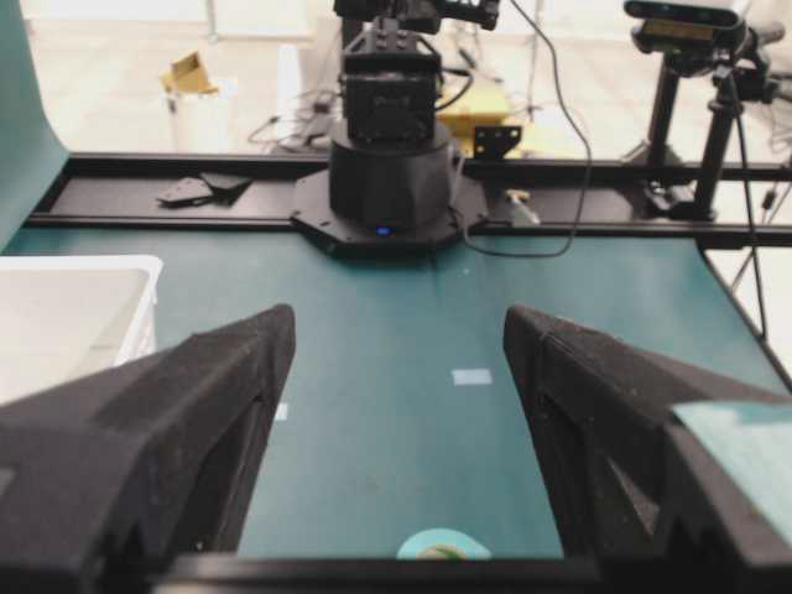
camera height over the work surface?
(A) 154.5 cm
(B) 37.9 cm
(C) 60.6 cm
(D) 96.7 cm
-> (B) 37.9 cm
